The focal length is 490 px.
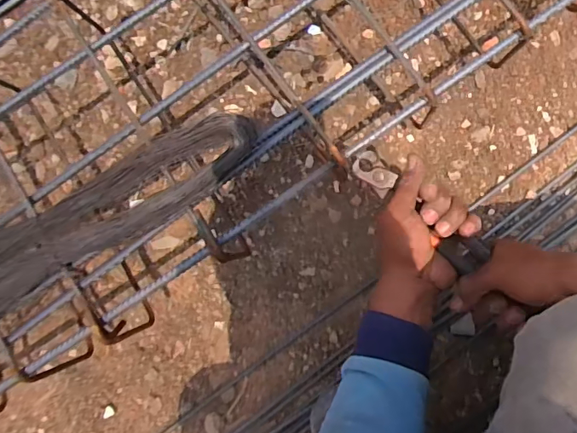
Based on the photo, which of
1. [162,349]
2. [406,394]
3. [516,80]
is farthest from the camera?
[162,349]

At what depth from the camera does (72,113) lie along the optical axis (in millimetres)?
730

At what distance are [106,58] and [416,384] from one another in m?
0.61

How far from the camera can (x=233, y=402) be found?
674 millimetres

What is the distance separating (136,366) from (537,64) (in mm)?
685

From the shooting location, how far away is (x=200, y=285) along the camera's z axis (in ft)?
2.27

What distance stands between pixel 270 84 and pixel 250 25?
9.7 cm

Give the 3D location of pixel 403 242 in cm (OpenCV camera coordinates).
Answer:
(10.4, 2.2, 43.2)

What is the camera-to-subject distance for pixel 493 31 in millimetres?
626

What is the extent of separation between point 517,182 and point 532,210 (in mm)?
41

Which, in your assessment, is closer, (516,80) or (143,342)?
(516,80)

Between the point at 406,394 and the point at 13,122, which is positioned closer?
the point at 406,394

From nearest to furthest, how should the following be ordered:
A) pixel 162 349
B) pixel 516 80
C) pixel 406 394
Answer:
pixel 406 394, pixel 516 80, pixel 162 349

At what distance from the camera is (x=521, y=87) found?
0.63 metres

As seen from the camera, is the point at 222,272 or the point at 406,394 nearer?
the point at 406,394

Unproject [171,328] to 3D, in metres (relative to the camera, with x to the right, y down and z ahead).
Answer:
(-0.159, 0.152, 0.698)

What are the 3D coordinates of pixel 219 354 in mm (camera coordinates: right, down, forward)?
(-91, 183, 679)

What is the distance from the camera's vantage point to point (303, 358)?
659mm

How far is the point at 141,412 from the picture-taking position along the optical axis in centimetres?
70.1

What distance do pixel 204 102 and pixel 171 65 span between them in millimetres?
76

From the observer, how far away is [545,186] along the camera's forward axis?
0.61 m

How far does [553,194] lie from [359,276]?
10.91 inches

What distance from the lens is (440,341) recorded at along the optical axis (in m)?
0.63
